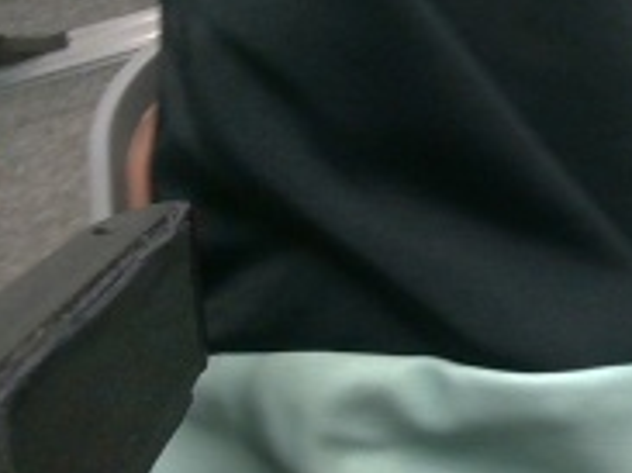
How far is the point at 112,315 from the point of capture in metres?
0.08

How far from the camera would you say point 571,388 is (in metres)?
0.10

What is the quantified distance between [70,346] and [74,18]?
1299mm

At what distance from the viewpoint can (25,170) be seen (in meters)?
1.13

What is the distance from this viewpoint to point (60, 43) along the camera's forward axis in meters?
1.24

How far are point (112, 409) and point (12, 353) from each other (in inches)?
0.56

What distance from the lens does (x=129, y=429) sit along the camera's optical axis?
81 millimetres

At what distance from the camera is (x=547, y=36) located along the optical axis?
9.5cm

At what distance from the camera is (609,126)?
9.8 centimetres

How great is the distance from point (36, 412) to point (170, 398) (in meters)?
0.02

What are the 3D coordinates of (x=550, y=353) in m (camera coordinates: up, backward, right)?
(-0.016, -0.098, 0.031)

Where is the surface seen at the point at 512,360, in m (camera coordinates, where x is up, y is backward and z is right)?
(-0.017, -0.098, 0.026)

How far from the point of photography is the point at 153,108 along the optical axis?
0.20 m

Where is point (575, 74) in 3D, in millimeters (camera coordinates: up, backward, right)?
(22, -96, 35)

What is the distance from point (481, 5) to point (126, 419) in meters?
0.06

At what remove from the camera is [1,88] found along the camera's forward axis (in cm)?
122.4
